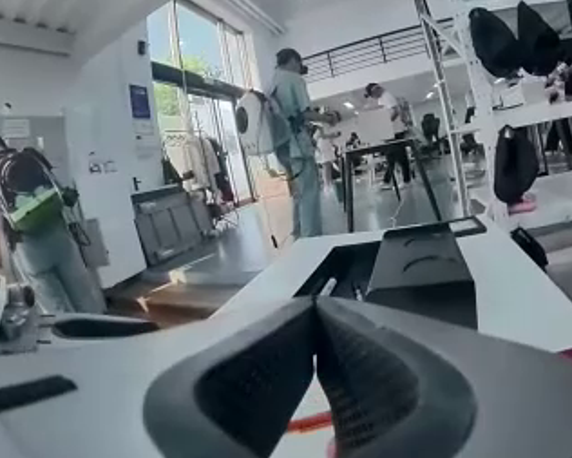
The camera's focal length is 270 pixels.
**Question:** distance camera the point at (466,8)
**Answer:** Roughly 58.7 cm.

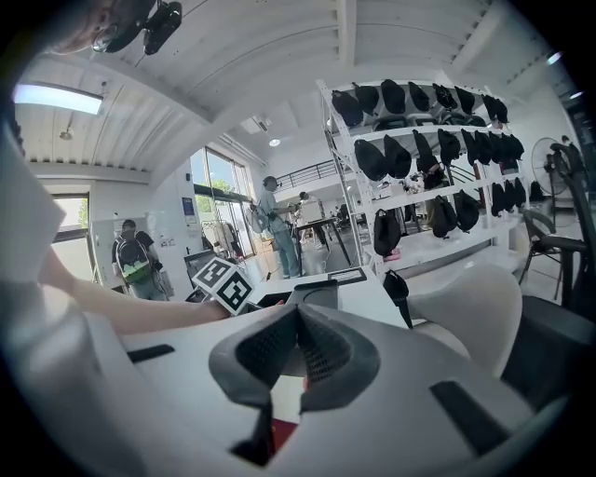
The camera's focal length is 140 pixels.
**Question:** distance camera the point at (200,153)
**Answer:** Roughly 344.1 cm.

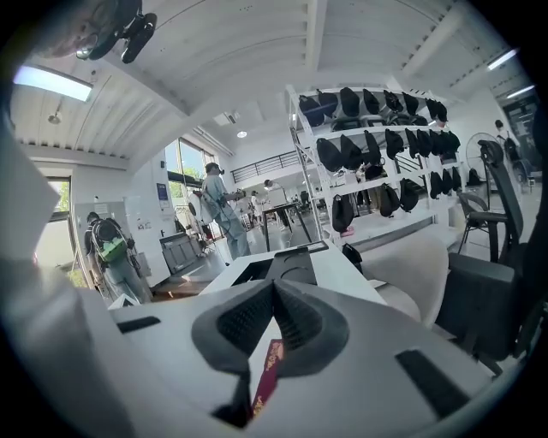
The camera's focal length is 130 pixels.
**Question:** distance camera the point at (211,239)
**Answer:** Roughly 377.7 cm.

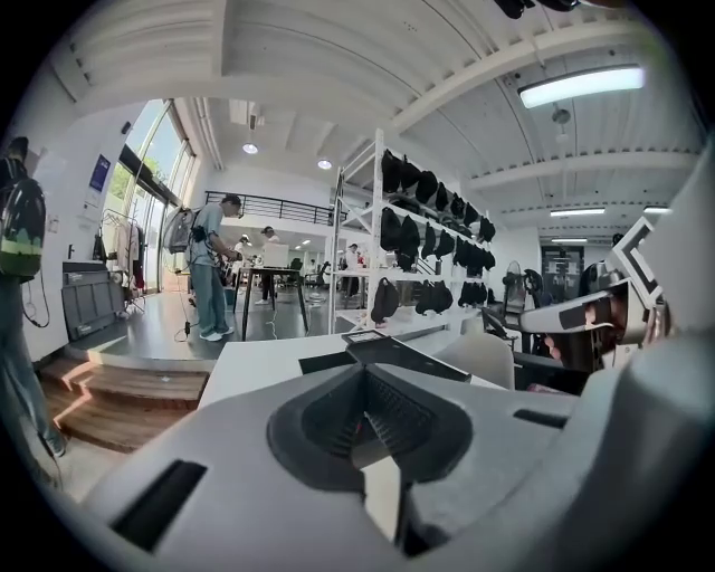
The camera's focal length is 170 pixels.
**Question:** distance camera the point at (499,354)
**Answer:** Roughly 48.7 cm.

